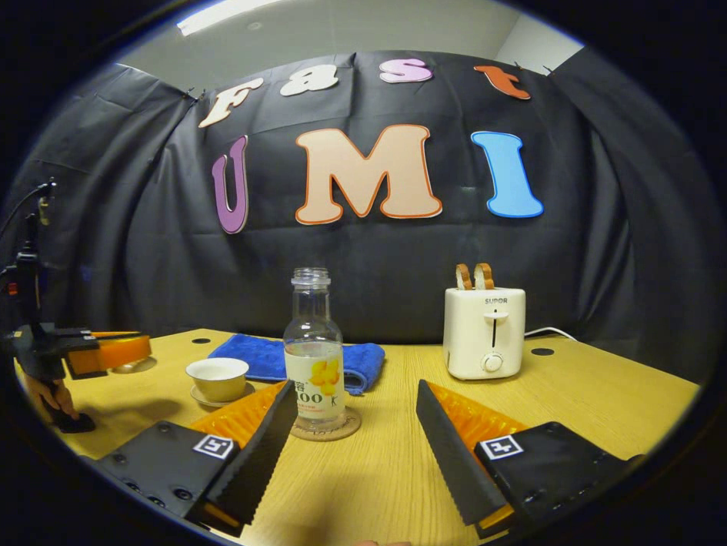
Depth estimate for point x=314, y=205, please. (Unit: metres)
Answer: 0.63
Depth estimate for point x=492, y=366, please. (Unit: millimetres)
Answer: 315
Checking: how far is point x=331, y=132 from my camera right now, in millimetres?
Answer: 622
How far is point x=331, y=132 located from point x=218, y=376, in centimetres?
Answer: 73
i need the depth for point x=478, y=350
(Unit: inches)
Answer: 13
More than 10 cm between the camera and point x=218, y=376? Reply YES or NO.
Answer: YES
